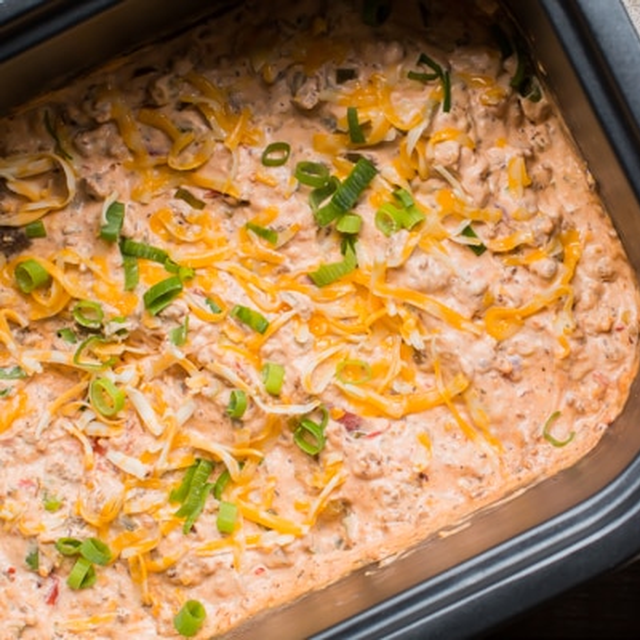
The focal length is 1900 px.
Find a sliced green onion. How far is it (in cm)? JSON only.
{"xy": [192, 493], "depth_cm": 49.9}
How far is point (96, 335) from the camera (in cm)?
50.0
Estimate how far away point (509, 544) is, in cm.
46.5
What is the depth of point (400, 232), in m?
0.499
